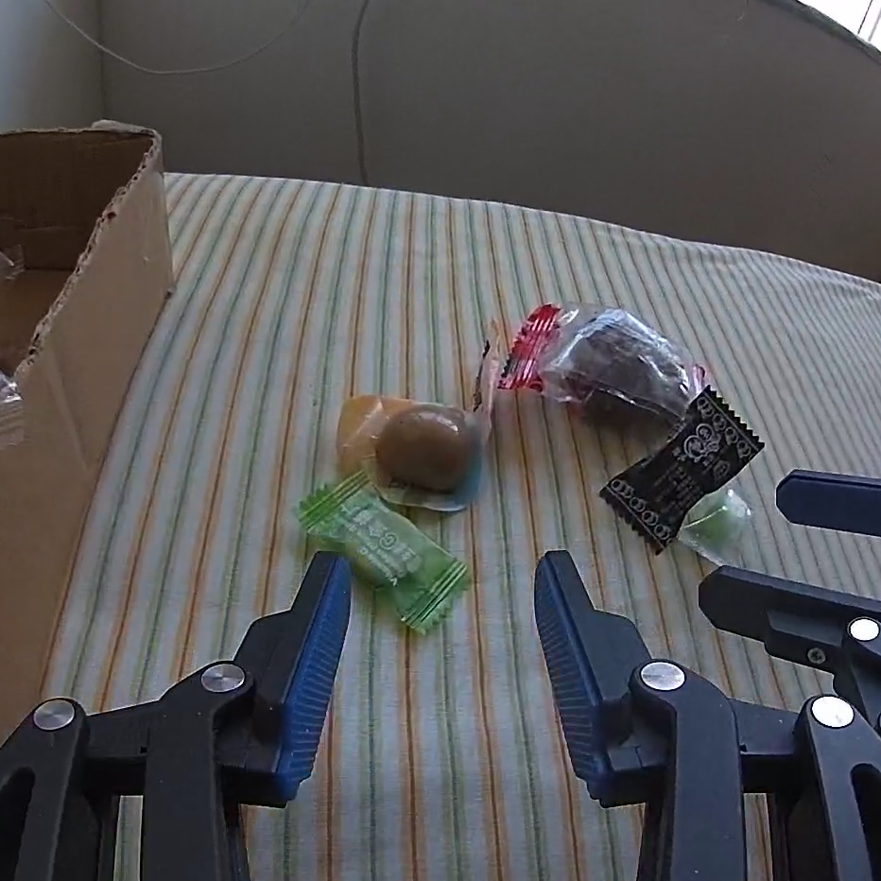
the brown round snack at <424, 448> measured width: 1.0 inches
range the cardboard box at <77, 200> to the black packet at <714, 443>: 9.5 inches
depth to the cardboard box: 7.0 inches
